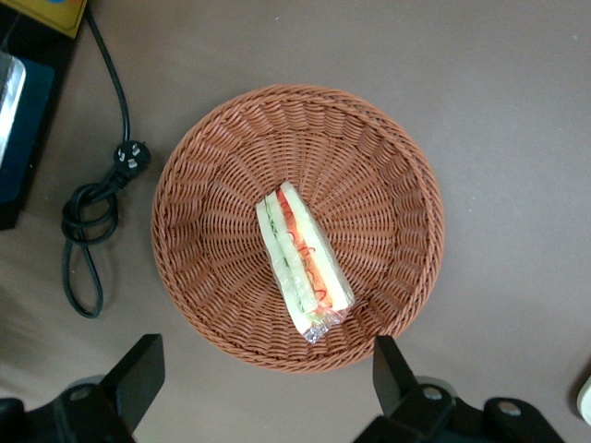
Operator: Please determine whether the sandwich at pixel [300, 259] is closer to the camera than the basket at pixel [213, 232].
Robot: Yes
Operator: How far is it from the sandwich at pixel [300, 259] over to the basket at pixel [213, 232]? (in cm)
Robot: 13.2
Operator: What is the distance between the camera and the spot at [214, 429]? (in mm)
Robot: 466
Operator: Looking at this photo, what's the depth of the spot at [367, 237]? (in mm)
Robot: 387
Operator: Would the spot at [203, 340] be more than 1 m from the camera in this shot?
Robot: No
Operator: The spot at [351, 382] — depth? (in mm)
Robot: 441
